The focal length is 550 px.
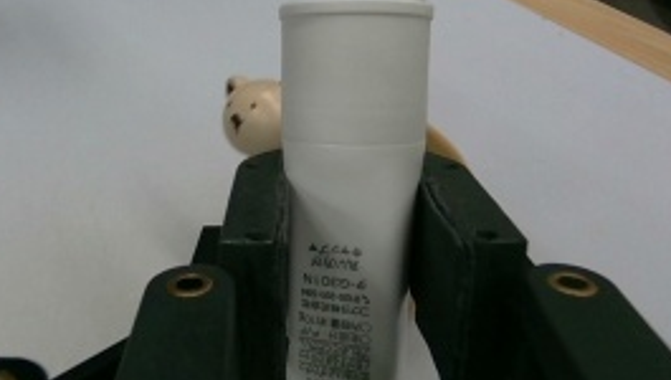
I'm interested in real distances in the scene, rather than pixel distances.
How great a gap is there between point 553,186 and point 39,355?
25.3 cm

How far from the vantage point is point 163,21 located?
0.360 metres

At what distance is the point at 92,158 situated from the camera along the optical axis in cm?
27.6

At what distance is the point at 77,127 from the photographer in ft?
0.949

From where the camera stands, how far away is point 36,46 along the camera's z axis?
0.331 meters

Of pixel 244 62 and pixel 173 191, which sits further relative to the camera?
pixel 244 62

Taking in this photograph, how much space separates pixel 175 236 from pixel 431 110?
0.165 metres

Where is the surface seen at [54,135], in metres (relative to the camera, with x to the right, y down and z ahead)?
(-0.151, -0.029, 0.284)

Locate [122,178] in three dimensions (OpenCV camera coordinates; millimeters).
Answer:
(-107, -6, 269)

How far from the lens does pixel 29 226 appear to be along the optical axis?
24.6 centimetres

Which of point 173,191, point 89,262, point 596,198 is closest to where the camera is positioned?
point 89,262

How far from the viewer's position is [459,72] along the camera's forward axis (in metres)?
0.352

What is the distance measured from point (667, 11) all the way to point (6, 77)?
185.9 centimetres

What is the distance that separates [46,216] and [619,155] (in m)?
0.302

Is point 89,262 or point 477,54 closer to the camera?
point 89,262

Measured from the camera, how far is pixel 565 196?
11.49 inches

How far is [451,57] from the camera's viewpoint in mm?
362

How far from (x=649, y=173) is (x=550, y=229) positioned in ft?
0.257

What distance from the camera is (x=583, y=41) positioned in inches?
15.28

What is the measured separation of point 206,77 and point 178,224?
4.35 inches

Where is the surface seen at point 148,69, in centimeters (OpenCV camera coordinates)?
(-11.5, -7.4, 32.6)

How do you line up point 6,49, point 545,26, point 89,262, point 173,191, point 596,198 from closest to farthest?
point 89,262 → point 173,191 → point 596,198 → point 6,49 → point 545,26
